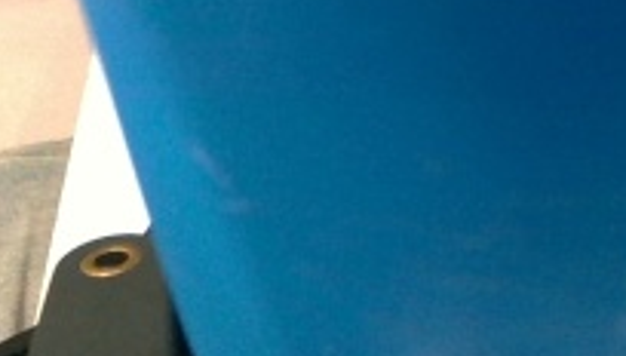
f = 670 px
the surface at column 121, row 336 z distance from camera: 3.1 inches
the surface at column 65, row 231 z distance from camera: 8.9 inches
the surface at column 363, row 182 z distance from camera: 2.0 inches
the surface at column 96, row 182 z distance from camera: 9.4 inches
the surface at column 38, row 130 z distance from camera: 47.1 inches
